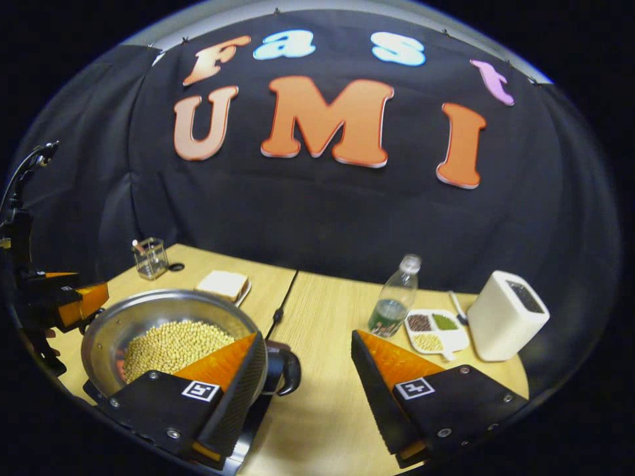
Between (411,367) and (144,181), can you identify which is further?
(144,181)

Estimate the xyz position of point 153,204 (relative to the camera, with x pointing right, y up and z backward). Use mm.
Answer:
(-625, 167, -658)

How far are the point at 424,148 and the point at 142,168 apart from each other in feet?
3.063

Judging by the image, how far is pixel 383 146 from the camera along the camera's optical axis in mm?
488

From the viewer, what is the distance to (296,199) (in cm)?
57.9

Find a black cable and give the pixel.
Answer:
(279, 311)

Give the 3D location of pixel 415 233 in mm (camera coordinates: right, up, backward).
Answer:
(274, 19, -571)

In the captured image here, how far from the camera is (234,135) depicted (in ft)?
1.736

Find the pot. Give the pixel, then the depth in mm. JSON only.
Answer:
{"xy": [159, 314], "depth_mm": 239}

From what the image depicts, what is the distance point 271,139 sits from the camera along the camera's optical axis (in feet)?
1.709

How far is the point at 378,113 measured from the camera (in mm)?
450

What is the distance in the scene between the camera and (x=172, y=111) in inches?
19.72

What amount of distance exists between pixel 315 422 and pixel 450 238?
0.611 m

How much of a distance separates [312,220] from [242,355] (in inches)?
20.13

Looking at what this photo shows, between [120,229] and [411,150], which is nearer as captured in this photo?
[411,150]

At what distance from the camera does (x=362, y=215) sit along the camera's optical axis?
571mm

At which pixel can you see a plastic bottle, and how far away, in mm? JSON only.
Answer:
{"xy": [393, 301], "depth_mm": 302}

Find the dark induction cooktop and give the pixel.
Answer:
(251, 416)

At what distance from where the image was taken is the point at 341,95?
0.441 metres

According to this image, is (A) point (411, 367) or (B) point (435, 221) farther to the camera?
(B) point (435, 221)

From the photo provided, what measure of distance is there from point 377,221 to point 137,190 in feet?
2.904

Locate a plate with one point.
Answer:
(243,295)

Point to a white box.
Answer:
(506, 316)
